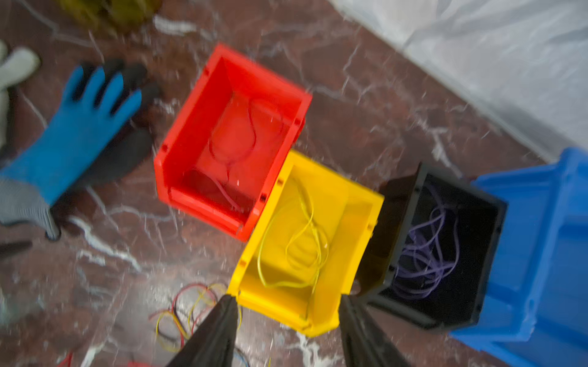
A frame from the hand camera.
Centering the tool tip on the yellow bin at (321, 210) calls for a sideways translation of 5 centimeters right.
For the fingers to line up with the glove at (99, 105), the hand should shift 25 centimeters left.
Along where the gripper points, the separation between its tips and the black bin at (450, 310) is 10 centimeters.
The in-plane displacement between the gripper axis and the black bin at (450, 310) amounts to 20 centimeters right and 16 centimeters down.
The arm's lateral step to align the jaws with the red bin at (235, 130) is 8 centimeters left.
